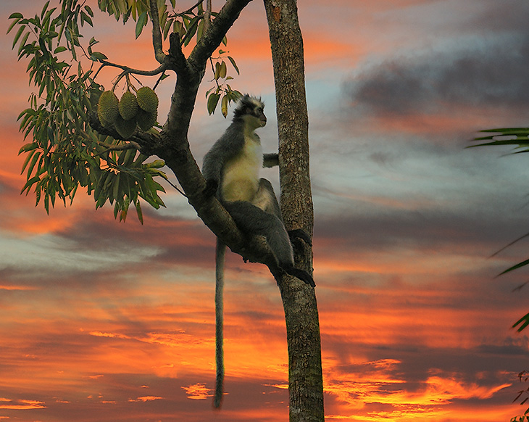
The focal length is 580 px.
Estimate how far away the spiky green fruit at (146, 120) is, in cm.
435.5
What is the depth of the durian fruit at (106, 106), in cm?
432.8
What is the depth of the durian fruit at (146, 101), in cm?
424.2
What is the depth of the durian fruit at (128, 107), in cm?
425.4
